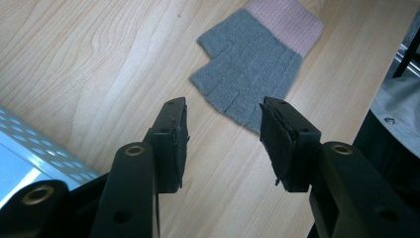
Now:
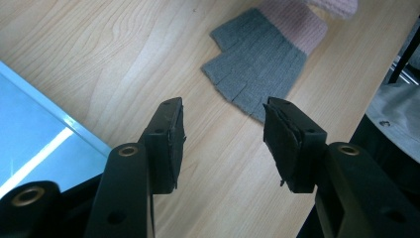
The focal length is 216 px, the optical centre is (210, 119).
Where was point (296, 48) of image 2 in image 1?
[290, 49]
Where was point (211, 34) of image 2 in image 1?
[198, 40]
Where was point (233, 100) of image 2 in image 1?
[225, 111]
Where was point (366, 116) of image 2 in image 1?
[369, 114]
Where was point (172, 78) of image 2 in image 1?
[159, 92]
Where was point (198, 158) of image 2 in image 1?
[191, 175]
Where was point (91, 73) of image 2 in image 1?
[71, 93]
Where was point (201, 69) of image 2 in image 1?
[189, 80]
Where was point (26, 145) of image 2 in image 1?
[4, 175]
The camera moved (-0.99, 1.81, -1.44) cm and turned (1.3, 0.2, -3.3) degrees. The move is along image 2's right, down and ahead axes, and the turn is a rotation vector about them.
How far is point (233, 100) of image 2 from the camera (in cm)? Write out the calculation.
In image 1: (225, 111)
Lens distortion: small
Corrected for the turn = (225, 111) rotated by (-1.3, -0.2, 3.3) degrees = (225, 117)
Parallax in y = 117 - 100 = 17 px
Pixels from centre = 117 - 119 = -2 px
Depth = (focal length * move down - pixels from centre * move ahead) / parallax = (216 * 1.81 - (-2) * (-1.44)) / 17 = (390.96 - 2.88) / 17 = 388.08 / 17 = 22.8 cm
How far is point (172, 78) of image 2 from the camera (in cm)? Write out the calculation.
In image 1: (159, 92)
Lens distortion: small
Corrected for the turn = (159, 92) rotated by (-1.3, -0.2, 3.3) degrees = (160, 94)
Parallax in y = 94 - 78 = 16 px
Pixels from centre = 94 - 119 = -25 px
Depth = (focal length * move down - pixels from centre * move ahead) / parallax = (216 * 1.81 - (-25) * (-1.44)) / 16 = (390.96 - 36) / 16 = 354.96 / 16 = 22.2 cm
